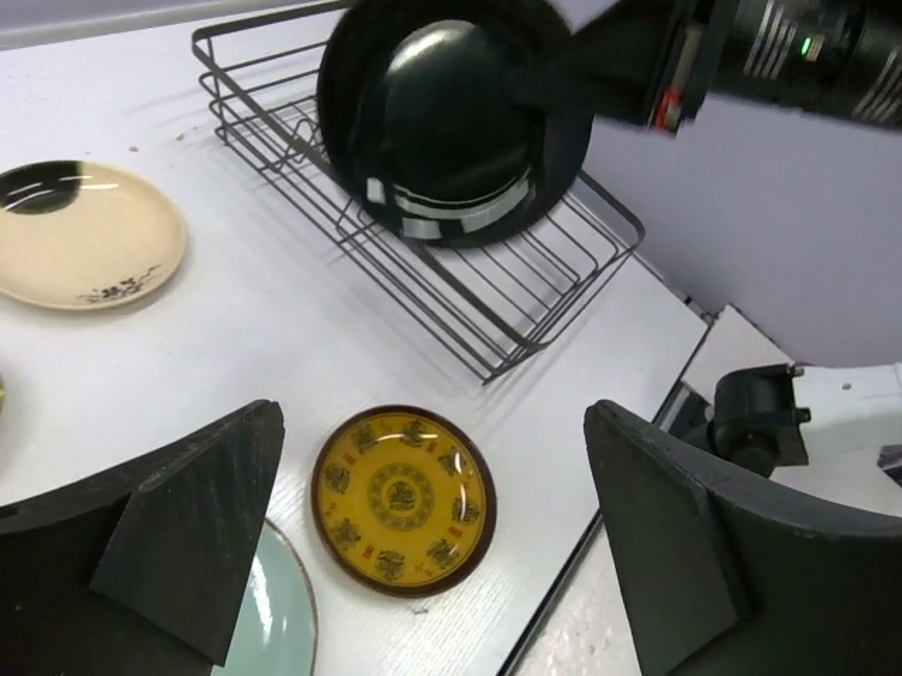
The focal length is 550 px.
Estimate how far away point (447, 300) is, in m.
0.568
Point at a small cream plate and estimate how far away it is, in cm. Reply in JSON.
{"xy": [92, 238], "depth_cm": 44.9}
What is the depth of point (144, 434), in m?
0.390
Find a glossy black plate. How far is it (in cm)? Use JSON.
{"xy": [455, 168], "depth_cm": 31.2}
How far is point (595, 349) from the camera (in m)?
0.619
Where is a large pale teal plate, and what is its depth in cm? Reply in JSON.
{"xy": [274, 641], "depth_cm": 34.8}
